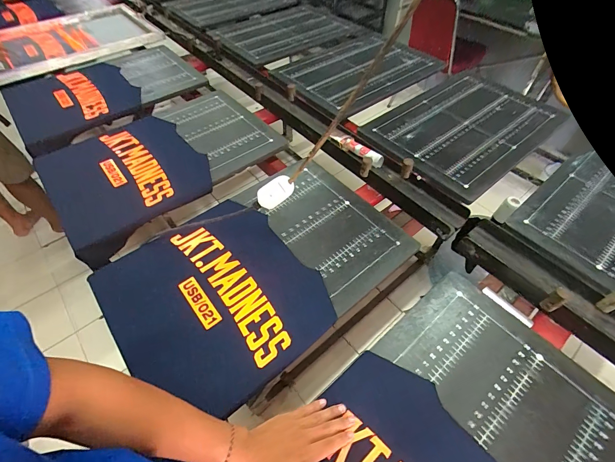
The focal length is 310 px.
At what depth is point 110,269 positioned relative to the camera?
2.229 ft

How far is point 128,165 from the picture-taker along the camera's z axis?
0.893 metres

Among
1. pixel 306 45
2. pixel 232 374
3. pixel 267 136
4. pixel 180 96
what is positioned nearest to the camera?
pixel 232 374

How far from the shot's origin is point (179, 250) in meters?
0.691

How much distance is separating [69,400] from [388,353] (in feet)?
1.480

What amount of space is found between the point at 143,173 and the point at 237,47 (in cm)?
91.9

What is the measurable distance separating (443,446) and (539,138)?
3.048ft

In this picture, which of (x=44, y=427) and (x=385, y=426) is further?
(x=385, y=426)

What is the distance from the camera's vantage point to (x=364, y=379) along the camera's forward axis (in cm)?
51.9

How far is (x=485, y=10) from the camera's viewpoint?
6.668 feet

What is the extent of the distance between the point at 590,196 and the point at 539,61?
1483mm

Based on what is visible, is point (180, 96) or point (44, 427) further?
point (180, 96)

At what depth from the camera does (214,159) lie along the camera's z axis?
0.903m

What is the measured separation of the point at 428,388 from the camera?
0.516m

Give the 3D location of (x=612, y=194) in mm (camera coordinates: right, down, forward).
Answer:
(783, -94, 791)

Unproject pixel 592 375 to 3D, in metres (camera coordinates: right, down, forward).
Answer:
(0.499, 0.253, 0.540)

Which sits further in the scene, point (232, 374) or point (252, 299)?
point (252, 299)

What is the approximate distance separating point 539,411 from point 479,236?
36.6 cm

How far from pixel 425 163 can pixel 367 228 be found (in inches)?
12.69

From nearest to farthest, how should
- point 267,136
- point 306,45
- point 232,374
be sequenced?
point 232,374, point 267,136, point 306,45

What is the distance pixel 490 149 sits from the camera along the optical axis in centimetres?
91.8

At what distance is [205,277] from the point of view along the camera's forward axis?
646 mm

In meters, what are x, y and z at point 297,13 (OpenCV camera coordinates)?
(-0.052, -1.085, 1.542)
